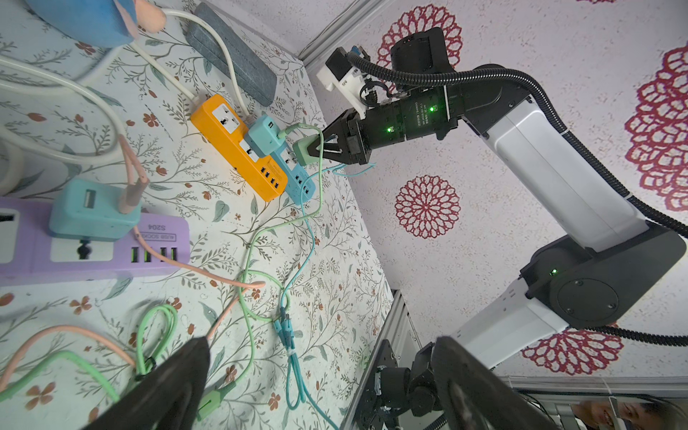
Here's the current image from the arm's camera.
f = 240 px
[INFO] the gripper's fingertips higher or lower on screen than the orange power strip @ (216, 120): lower
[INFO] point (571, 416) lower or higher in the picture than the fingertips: lower
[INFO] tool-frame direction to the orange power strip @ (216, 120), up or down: up
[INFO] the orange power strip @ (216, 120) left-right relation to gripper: left
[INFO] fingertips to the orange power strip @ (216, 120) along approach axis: 11in
